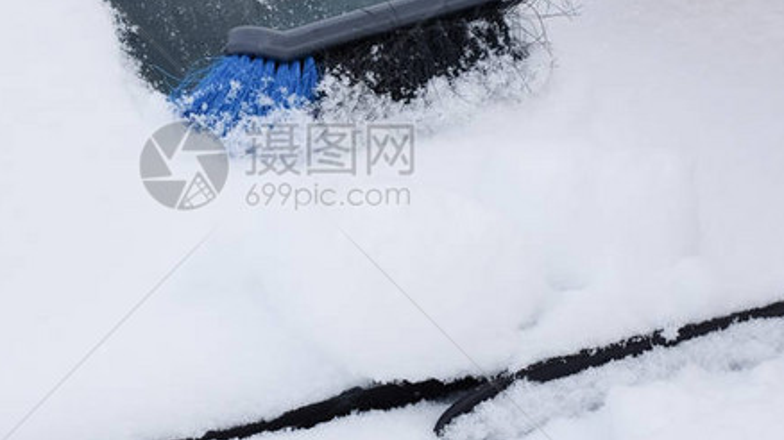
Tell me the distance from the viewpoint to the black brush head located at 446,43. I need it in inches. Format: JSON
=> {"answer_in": 28.3}
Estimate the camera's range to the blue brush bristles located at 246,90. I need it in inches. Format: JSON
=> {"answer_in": 27.1}
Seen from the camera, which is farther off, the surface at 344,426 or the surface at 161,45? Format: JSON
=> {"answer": "surface at 161,45"}
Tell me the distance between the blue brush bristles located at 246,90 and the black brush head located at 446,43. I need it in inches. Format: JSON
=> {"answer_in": 4.9}
